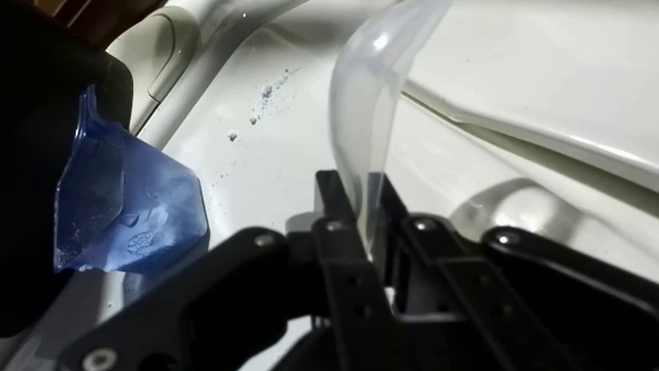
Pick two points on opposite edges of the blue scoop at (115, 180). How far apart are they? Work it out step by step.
Physical span ≈ 8.5 cm
Edges: (60, 179), (200, 184)
Span in pixels = sqrt((200 - 60)^2 + (184 - 179)^2) = 140 px
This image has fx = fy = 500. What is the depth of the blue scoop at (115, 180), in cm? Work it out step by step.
Depth = focal length * physical span / span in pixels = 500 * 8.5 / 140 = 30.4 cm
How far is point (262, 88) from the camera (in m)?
0.325
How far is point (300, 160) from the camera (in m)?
0.272
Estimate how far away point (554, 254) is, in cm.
11.4
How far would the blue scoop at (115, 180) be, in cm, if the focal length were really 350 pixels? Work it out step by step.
Depth = focal length * physical span / span in pixels = 350 * 8.5 / 140 = 21.2 cm
